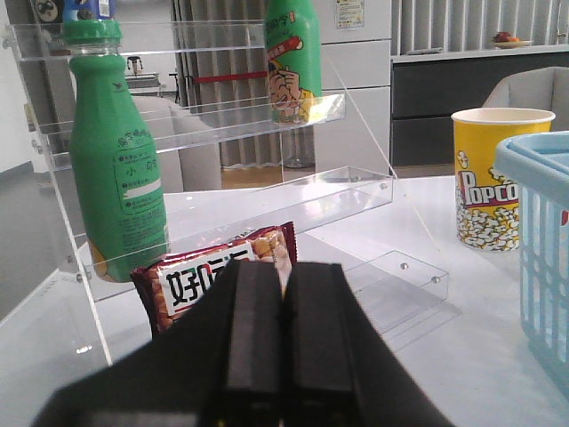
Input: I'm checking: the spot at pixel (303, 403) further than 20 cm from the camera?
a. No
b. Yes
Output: a.
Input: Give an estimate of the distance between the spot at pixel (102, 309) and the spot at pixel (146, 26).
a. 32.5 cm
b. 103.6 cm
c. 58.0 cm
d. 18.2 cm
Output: a.
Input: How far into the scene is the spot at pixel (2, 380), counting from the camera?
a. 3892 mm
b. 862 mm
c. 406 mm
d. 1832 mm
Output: c.
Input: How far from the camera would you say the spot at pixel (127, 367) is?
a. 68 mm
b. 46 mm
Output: a.
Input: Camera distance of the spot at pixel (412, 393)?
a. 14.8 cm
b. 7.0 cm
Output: b.
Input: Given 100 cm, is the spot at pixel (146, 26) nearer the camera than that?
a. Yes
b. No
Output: a.
